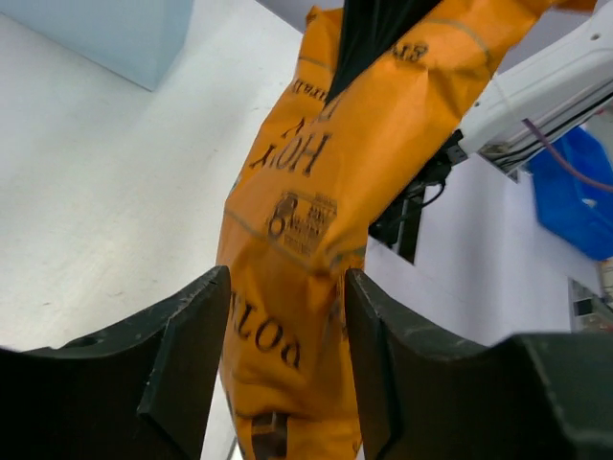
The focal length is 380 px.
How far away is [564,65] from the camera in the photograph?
15.27 inches

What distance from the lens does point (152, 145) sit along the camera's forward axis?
17.00 inches

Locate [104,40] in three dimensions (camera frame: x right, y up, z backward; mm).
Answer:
(-214, 213, -410)

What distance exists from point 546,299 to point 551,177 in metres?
0.28

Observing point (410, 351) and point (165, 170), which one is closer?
point (410, 351)

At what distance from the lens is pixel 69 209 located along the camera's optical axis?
1.183 ft

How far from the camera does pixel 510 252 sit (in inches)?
26.82

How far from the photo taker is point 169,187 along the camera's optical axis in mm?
419

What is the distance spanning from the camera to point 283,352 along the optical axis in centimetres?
13.0

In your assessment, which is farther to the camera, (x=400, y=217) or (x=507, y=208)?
(x=507, y=208)

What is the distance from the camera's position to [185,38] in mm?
509

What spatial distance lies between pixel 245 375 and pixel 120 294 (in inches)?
10.33

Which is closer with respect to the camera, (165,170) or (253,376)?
(253,376)

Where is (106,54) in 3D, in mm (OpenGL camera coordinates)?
(-219, 205, -424)

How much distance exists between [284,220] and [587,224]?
2.738 ft

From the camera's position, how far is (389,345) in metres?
0.07

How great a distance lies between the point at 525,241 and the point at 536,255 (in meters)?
0.04

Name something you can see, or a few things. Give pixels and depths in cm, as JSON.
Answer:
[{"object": "blue bin", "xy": [575, 193], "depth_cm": 72.4}, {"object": "bag", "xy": [316, 193], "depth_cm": 13.3}]
